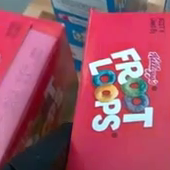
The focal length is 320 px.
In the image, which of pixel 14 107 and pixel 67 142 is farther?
pixel 14 107

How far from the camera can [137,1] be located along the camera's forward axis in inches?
8.79

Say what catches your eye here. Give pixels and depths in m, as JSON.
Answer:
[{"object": "cereal", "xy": [136, 118], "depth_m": 0.093}]

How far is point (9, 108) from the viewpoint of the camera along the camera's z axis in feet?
0.38

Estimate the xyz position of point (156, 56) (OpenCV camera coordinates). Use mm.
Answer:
(23, -9, 104)

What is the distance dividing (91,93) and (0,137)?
0.04 metres

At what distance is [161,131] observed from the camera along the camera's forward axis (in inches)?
3.54

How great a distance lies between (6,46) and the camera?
0.13 m

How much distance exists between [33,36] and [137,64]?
0.157ft

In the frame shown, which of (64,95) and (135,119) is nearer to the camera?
(135,119)

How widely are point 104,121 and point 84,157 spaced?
1.2 centimetres

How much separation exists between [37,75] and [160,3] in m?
0.43

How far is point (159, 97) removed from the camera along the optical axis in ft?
0.31

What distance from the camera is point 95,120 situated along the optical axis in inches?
3.75

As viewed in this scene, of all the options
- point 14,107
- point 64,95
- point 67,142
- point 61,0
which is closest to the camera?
point 67,142

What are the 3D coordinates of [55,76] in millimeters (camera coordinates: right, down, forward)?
(-12, -4, 136)

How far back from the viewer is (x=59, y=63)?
0.14 metres

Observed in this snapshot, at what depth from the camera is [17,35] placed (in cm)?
13.1
